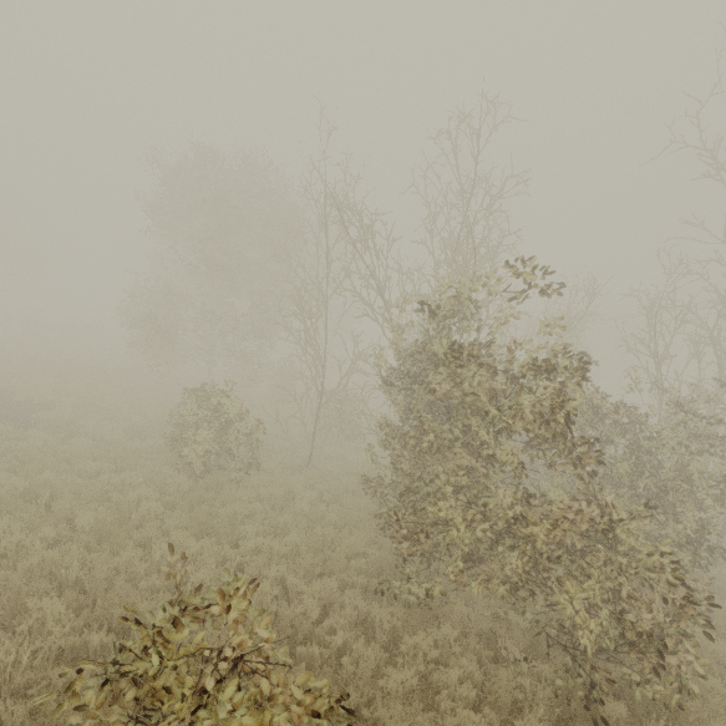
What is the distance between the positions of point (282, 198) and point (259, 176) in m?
1.69

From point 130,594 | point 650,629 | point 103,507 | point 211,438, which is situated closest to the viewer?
point 130,594

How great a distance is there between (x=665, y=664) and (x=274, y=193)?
24.8 m

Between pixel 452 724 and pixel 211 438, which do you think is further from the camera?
pixel 211 438

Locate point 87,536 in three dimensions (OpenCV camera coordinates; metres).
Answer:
(-5.54, 3.49, 7.95)

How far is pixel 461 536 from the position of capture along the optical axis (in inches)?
242

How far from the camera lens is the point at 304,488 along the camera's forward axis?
1260cm

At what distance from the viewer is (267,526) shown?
9374 millimetres

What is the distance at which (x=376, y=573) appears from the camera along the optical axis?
8.22 meters

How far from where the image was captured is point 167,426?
15.7m

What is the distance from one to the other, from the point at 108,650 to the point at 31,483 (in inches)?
211

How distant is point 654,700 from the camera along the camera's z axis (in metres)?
5.74

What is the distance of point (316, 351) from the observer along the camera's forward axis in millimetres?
14149

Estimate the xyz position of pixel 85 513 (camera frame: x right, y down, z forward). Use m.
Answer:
(-5.94, 3.23, 8.46)

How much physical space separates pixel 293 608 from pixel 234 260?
17.9 metres

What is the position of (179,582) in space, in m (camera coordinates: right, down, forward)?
(-1.76, 2.11, 3.79)

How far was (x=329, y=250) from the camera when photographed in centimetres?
1431

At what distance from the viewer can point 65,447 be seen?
11.5 metres

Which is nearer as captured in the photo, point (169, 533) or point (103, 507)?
point (169, 533)

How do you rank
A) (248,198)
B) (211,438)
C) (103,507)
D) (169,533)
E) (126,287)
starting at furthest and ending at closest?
(126,287)
(248,198)
(211,438)
(103,507)
(169,533)

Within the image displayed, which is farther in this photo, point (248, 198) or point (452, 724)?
point (248, 198)
